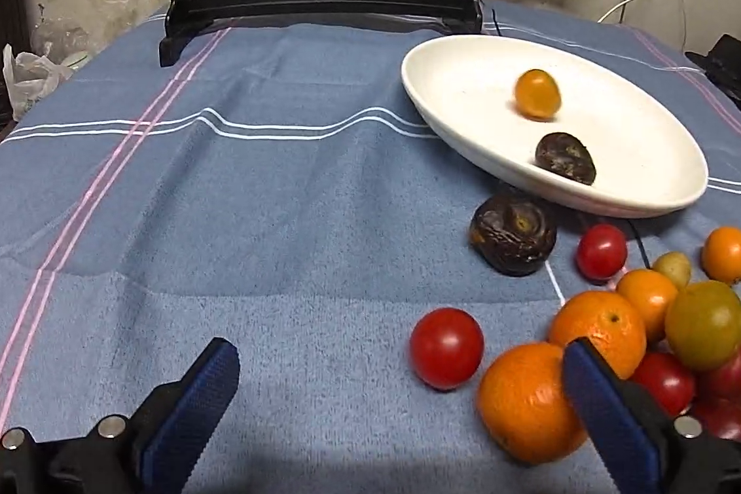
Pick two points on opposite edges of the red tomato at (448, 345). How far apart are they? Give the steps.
Physical span: about 3.1 cm
Edge pixels: (417, 377), (475, 319)
Span in the image = sqrt((475 - 417)^2 + (377 - 319)^2) = 82 px
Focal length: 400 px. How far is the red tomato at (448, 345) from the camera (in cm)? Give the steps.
Depth = focal length * physical span / span in the image = 400 * 3.1 / 82 = 15.1 cm
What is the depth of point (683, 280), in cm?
18.1
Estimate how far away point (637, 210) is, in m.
0.20
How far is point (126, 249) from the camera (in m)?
0.17
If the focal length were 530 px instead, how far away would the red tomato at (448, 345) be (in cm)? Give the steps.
Depth = focal length * physical span / span in the image = 530 * 3.1 / 82 = 20.0 cm
